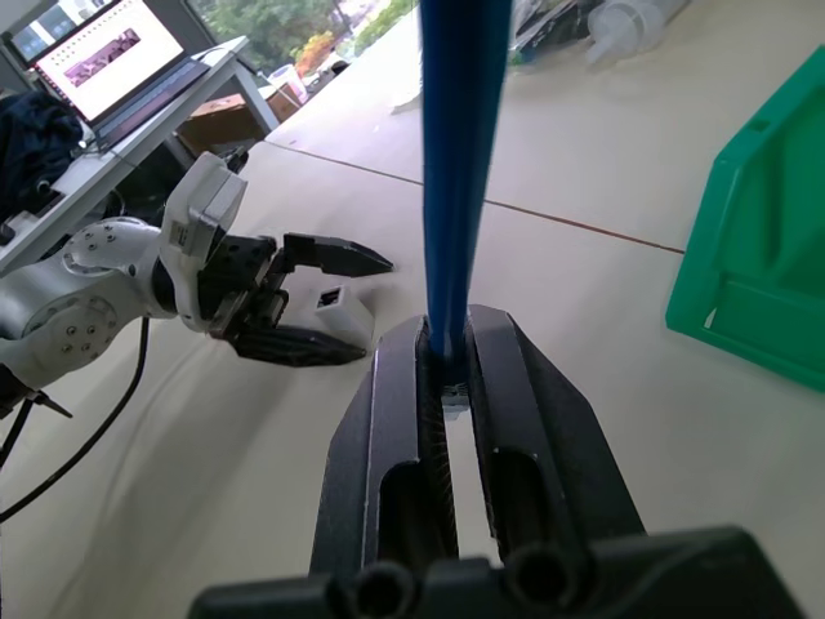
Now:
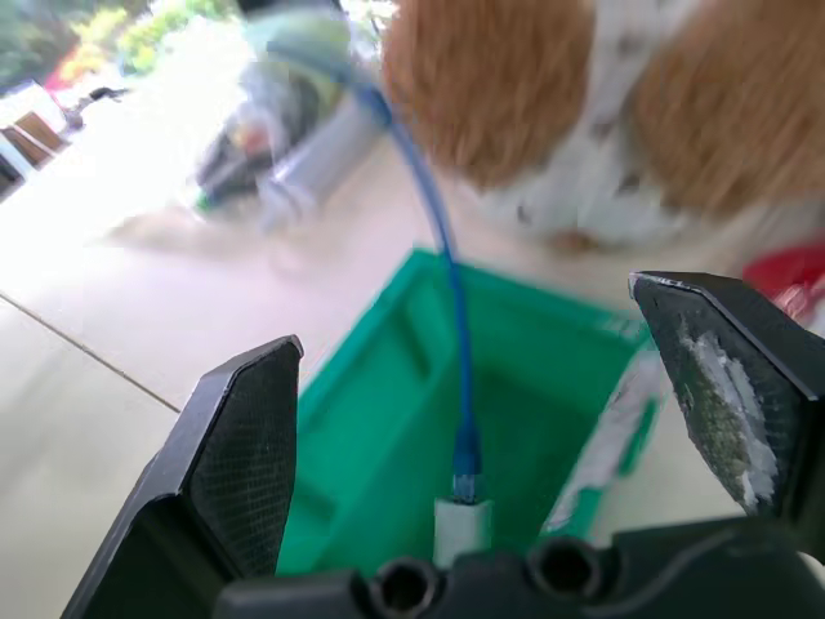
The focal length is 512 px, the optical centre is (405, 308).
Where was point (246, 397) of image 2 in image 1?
on the gripper
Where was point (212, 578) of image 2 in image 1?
on the gripper
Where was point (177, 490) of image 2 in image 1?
on the gripper
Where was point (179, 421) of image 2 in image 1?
on the gripper
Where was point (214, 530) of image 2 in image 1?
on the gripper
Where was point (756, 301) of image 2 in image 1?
on the gripper
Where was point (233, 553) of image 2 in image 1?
on the gripper
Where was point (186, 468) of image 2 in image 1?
on the gripper
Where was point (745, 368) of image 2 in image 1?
on the gripper
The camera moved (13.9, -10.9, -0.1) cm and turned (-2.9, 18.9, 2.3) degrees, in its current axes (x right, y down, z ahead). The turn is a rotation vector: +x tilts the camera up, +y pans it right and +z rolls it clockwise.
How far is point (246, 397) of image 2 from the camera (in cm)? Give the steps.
Same point in image 1: it moves with the camera, so can't triangulate
Estimated depth ≈ 7.8 cm
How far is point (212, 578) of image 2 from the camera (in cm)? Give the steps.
Same point in image 1: it moves with the camera, so can't triangulate
Estimated depth ≈ 6.6 cm
